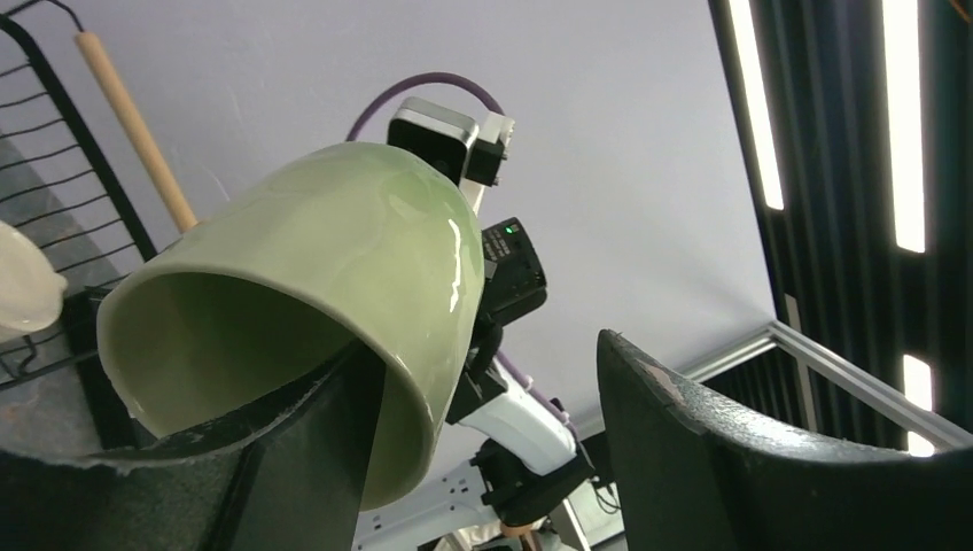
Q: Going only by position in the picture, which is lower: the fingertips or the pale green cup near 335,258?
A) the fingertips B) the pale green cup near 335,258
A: A) the fingertips
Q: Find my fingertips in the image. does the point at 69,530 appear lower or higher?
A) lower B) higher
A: A) lower
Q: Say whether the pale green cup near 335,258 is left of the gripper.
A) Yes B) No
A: A) Yes
